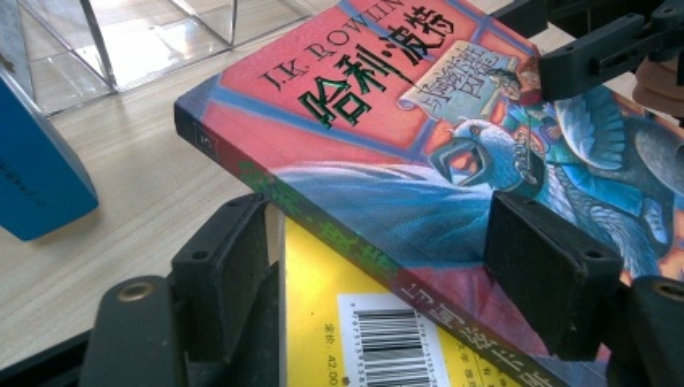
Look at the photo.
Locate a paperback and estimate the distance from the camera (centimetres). (387, 104), 13.2 centimeters
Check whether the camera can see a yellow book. yes
